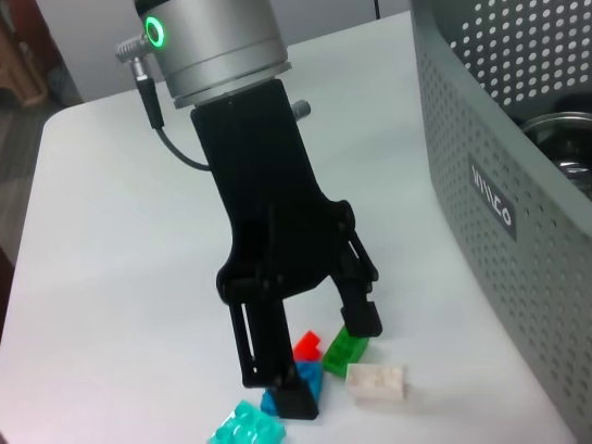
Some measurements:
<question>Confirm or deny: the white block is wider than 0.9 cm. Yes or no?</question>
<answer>yes</answer>
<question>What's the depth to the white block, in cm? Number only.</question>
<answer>36.6</answer>
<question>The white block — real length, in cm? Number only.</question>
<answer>3.4</answer>
